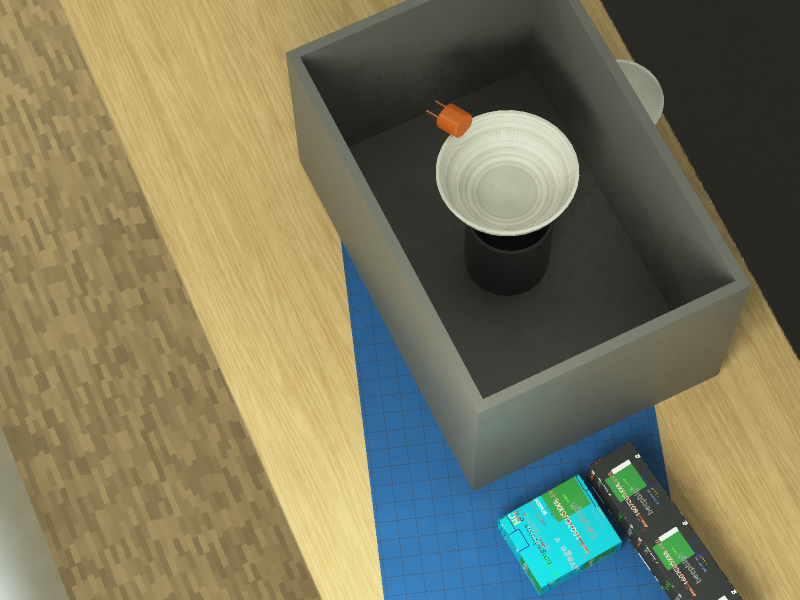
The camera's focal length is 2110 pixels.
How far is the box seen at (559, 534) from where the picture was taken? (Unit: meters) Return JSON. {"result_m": 1.91}
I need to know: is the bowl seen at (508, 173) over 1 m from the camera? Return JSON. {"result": true}
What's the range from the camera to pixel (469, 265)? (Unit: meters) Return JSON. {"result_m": 2.02}
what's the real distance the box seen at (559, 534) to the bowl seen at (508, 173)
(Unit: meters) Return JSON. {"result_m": 0.34}
